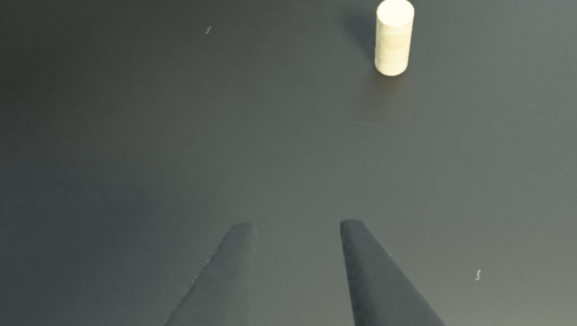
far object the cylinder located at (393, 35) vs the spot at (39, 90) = The spot at (39, 90).
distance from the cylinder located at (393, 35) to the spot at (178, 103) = 15.7 cm.
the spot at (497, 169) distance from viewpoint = 34.8 cm.
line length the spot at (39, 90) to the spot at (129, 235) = 14.2 cm.
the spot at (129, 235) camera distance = 35.9 cm.
